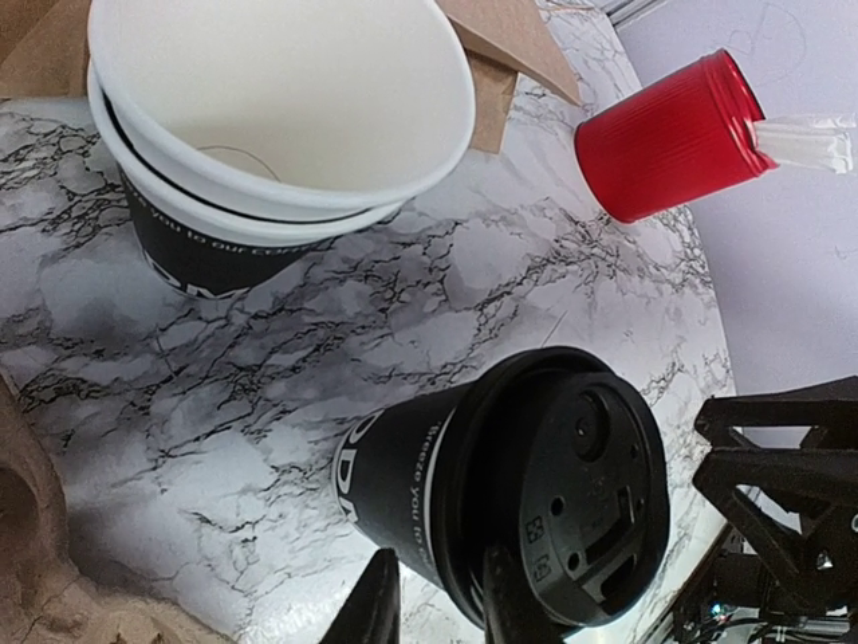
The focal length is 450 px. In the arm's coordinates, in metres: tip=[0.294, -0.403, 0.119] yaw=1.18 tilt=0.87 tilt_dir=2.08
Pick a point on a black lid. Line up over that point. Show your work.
Black lid: at (590, 497)
Spot straight below the gripper: (432, 562)
Gap right in the picture ≈ 0.039 m
Gap up in the picture ≈ 0.012 m
Picture right, in the arm's axes = (cos(yaw), sin(yaw)) = (cos(1.18), sin(1.18)) = (0.381, 0.925)
Picture up, in the arm's axes = (-sin(yaw), cos(yaw)) = (-0.925, 0.381)
Move = gap right × picture right + gap up × picture up = 0.039 × (0.381, 0.925) + 0.012 × (-0.925, 0.381) = (0.004, 0.041) m
New position = tip + move = (0.294, -0.403) + (0.004, 0.041) = (0.298, -0.362) m
Length of the move = √(0.004² + 0.041²) = 0.041 m
Lined up to begin with (within 0.02 m)? 0.041 ≥ 0.02, so no
